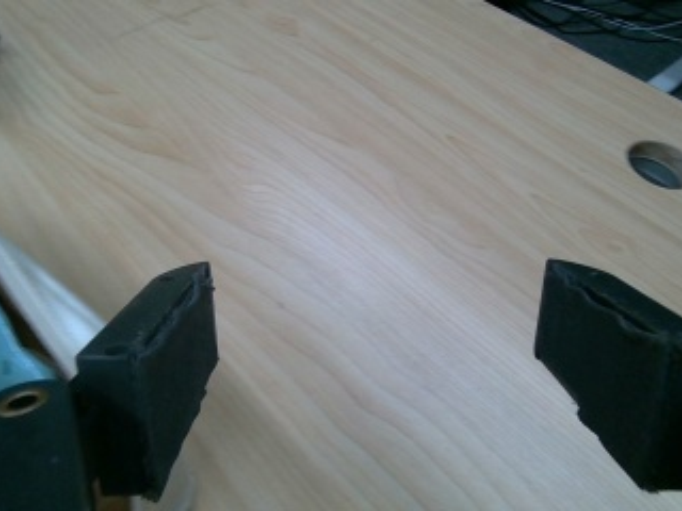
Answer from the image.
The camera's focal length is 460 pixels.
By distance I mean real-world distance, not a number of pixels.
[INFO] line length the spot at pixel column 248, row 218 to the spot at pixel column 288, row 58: 174 mm
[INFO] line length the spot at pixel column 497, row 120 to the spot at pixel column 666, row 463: 330 mm
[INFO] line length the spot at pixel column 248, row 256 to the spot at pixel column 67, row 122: 186 mm
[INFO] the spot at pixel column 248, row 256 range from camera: 279 mm
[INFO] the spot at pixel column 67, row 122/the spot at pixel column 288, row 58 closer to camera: The spot at pixel column 67, row 122
